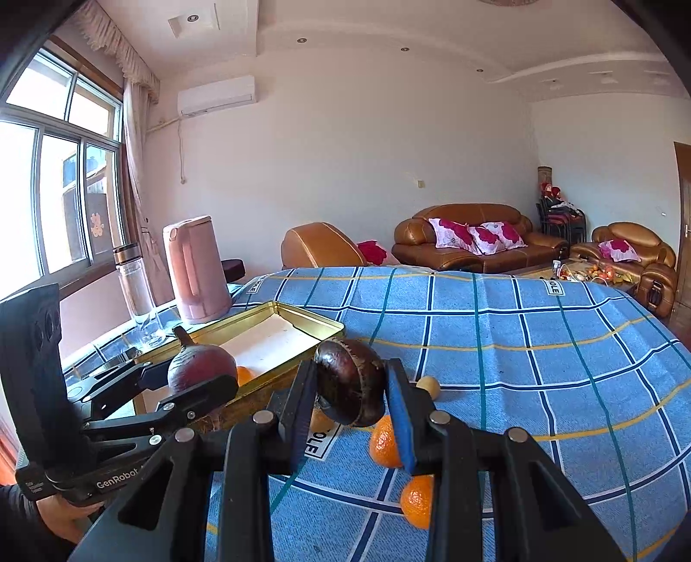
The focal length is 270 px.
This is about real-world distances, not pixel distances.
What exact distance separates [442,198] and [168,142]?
308.6 cm

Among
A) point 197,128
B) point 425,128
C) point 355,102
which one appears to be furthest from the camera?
point 425,128

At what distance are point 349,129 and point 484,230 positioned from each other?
1.753 metres

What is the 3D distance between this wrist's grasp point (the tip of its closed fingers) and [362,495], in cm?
12.5

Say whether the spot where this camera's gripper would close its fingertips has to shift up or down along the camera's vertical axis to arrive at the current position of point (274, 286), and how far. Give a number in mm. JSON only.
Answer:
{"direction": "up", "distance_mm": 61}

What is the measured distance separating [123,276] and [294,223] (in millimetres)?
2247

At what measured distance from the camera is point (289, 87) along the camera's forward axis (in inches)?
79.44

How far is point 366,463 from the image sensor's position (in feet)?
0.652

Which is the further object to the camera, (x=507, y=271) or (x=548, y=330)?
(x=507, y=271)

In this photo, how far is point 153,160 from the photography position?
1842 mm

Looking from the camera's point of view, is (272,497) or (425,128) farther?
(425,128)

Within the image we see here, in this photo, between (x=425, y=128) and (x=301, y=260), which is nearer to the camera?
(x=301, y=260)

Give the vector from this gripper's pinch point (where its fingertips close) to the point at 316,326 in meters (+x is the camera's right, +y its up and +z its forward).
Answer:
(-0.050, -0.007, 0.270)

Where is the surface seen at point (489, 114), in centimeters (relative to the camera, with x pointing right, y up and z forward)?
(198.2, 256.8, 267.2)

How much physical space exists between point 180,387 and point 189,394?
20 mm

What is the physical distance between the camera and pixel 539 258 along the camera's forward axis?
228.8cm

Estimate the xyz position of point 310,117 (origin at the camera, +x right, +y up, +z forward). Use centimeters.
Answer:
(-38.7, 181.0, 220.1)

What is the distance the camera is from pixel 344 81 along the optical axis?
213.8cm

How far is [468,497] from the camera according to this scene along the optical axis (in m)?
0.044

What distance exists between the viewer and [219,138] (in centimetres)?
201.4

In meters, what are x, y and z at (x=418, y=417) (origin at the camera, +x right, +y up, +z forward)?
(0.023, -0.039, 0.079)

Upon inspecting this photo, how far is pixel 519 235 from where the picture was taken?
8.850 ft

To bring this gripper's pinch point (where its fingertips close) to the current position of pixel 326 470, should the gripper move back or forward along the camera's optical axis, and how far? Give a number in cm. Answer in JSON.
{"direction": "forward", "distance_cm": 6.5}

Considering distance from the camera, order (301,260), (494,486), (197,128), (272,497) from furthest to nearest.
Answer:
(197,128), (301,260), (272,497), (494,486)

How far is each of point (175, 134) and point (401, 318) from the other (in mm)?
2820

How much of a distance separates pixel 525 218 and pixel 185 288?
3.832 metres

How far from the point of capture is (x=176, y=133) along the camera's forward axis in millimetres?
1833
